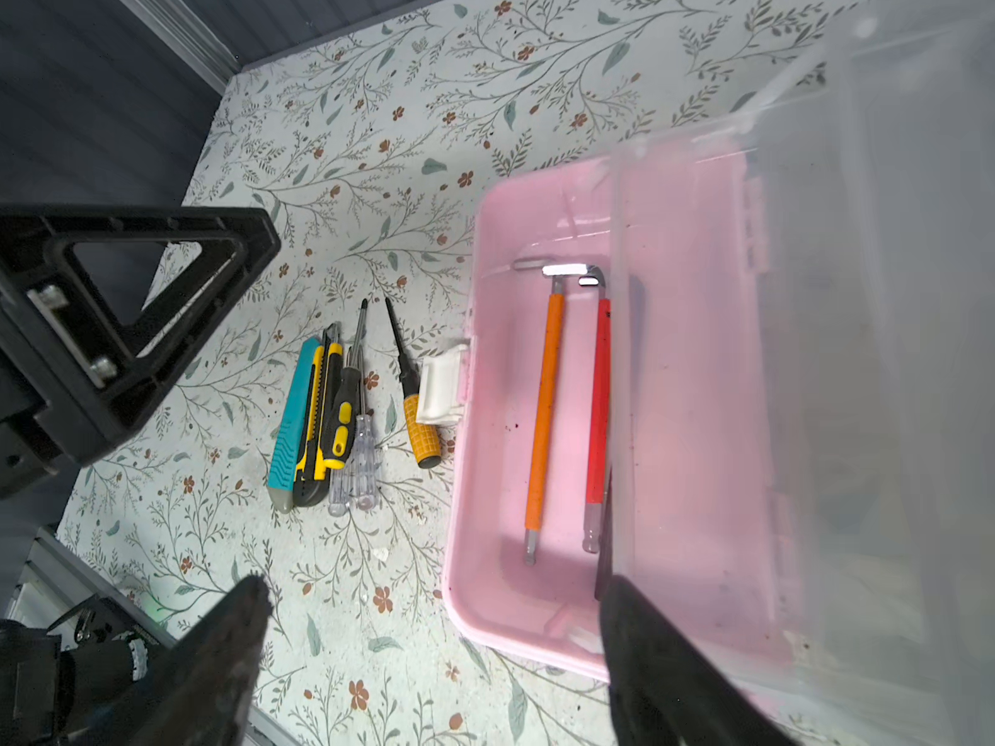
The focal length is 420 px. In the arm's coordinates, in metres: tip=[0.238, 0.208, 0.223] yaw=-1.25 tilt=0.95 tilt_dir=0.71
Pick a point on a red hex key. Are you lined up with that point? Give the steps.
Red hex key: at (597, 409)
Where the gripper would land if lowered vertically: (587, 562)
Offset right in the picture ≈ 0.020 m
Offset up in the picture ≈ 0.087 m
Picture right, in the arm's axes = (cos(yaw), sin(yaw)) = (cos(-1.25), sin(-1.25)) = (0.315, -0.949)
Picture up, in the arm's axes = (-sin(yaw), cos(yaw)) = (0.949, 0.315)
Move = offset right × picture right + offset up × picture up = 0.020 × (0.315, -0.949) + 0.087 × (0.949, 0.315) = (0.089, 0.008) m
New position = tip + move = (0.238, 0.208) + (0.089, 0.008) = (0.327, 0.216) m
Distance to move = √(0.089² + 0.008²) = 0.089 m
Lined up (within 0.02 m)? 0.089 ≥ 0.02, so no
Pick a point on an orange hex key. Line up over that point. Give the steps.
Orange hex key: at (542, 409)
Where the gripper would land if lowered vertically: (587, 562)
Offset right in the picture ≈ -0.016 m
Offset up in the picture ≈ 0.093 m
Picture right, in the arm's axes = (cos(yaw), sin(yaw)) = (cos(-1.25), sin(-1.25)) = (0.315, -0.949)
Picture up, in the arm's axes = (-sin(yaw), cos(yaw)) = (0.949, 0.315)
Move = offset right × picture right + offset up × picture up = -0.016 × (0.315, -0.949) + 0.093 × (0.949, 0.315) = (0.083, 0.044) m
New position = tip + move = (0.238, 0.208) + (0.083, 0.044) = (0.321, 0.252) m
Distance to move = √(0.083² + 0.044²) = 0.094 m
Lined up to begin with (within 0.02 m)? 0.094 ≥ 0.02, so no
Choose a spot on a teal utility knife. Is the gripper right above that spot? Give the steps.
Teal utility knife: at (293, 422)
Where the gripper would land if lowered vertically: (587, 562)
Offset right in the picture ≈ -0.253 m
Offset up in the picture ≈ 0.114 m
Picture right, in the arm's axes = (cos(yaw), sin(yaw)) = (cos(-1.25), sin(-1.25)) = (0.315, -0.949)
Picture up, in the arm's axes = (-sin(yaw), cos(yaw)) = (0.949, 0.315)
Move = offset right × picture right + offset up × picture up = -0.253 × (0.315, -0.949) + 0.114 × (0.949, 0.315) = (0.028, 0.276) m
New position = tip + move = (0.238, 0.208) + (0.028, 0.276) = (0.266, 0.484) m
Distance to move = √(0.028² + 0.276²) = 0.277 m
Lined up (within 0.02 m)? 0.277 ≥ 0.02, so no
